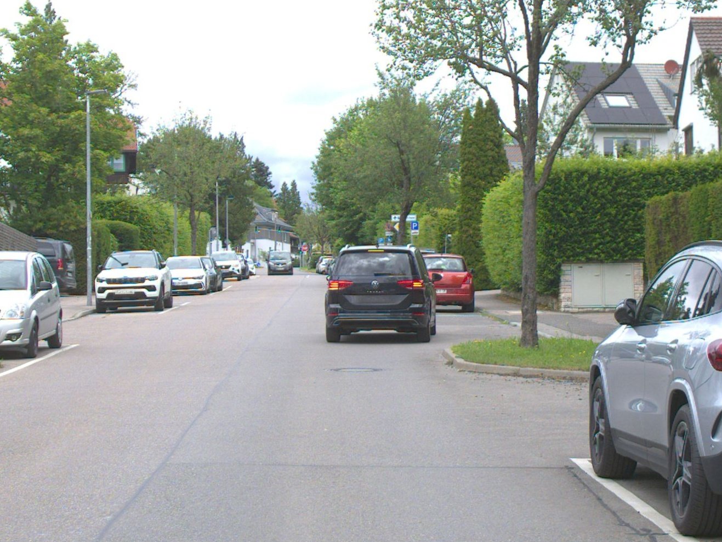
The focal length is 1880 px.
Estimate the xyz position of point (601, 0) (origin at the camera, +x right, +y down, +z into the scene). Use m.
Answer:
(2.88, -3.22, 22.68)

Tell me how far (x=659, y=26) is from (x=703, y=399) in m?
15.9

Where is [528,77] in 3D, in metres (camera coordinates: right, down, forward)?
(2.25, -2.58, 25.34)

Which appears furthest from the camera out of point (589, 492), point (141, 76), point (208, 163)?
point (208, 163)

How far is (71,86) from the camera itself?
225 feet

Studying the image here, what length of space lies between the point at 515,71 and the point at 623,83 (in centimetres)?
144

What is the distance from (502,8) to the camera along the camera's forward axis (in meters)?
23.4

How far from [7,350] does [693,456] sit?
20.7m

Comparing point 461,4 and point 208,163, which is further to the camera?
point 208,163

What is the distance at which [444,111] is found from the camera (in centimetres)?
7979

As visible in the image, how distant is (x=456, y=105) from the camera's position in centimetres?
7982

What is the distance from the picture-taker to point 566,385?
2157 cm

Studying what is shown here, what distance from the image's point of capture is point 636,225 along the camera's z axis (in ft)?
153

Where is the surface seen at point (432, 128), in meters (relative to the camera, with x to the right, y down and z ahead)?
(2.98, -5.91, 78.65)

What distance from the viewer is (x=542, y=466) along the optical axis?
45.6 feet

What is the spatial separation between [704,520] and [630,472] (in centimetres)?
273

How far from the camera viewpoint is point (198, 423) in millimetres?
16676

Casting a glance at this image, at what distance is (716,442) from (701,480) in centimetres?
43

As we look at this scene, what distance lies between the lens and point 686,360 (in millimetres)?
10514

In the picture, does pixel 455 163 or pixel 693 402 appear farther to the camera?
pixel 455 163

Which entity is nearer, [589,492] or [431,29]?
[589,492]

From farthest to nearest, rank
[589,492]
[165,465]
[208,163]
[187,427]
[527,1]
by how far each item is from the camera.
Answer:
[208,163], [527,1], [187,427], [165,465], [589,492]

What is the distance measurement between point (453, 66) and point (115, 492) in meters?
14.7
